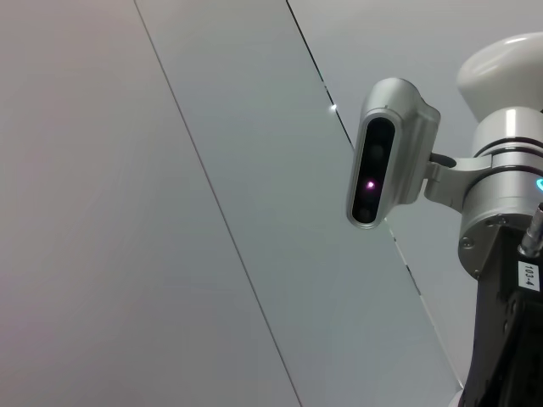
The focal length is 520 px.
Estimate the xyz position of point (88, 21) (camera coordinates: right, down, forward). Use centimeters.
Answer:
(-21.5, -22.4, 63.3)

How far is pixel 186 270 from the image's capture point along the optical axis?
0.600m

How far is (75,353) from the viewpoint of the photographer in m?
0.477

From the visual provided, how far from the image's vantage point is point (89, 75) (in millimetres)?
606

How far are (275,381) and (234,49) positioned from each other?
49.7 centimetres

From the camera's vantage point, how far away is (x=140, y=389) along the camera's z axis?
19.95 inches

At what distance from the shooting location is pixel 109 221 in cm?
55.3

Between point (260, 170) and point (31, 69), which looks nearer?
point (31, 69)

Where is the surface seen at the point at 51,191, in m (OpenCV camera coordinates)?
(-0.214, -0.015, 0.521)

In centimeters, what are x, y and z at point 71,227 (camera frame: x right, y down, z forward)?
(-19.4, 2.2, 52.1)

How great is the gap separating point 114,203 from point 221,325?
18.7 cm

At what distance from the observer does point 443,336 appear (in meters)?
0.932

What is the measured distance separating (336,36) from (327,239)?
0.361 m

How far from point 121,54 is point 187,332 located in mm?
352

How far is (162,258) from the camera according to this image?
1.911 ft

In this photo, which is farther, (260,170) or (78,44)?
(260,170)

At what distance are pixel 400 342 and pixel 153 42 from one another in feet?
1.978

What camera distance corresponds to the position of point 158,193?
613mm

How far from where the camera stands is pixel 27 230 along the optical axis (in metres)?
0.492

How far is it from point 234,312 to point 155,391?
14.3cm

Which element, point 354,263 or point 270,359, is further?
point 354,263

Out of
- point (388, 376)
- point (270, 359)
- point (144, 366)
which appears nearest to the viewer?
point (144, 366)

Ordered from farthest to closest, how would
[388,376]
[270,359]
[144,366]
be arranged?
[388,376] > [270,359] > [144,366]
